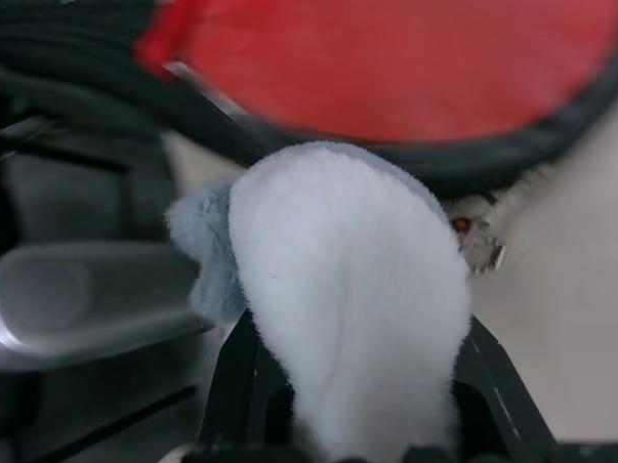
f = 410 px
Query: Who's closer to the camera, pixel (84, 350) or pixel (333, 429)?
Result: Pixel (333, 429)
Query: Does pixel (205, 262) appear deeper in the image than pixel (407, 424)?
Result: Yes
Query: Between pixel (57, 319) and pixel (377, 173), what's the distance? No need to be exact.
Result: 29 cm
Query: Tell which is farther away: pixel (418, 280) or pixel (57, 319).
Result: Pixel (57, 319)
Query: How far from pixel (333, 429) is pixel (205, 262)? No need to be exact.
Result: 4 cm
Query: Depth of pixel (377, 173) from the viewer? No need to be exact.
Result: 7 cm
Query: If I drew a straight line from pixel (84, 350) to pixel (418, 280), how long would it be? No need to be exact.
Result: 32 cm
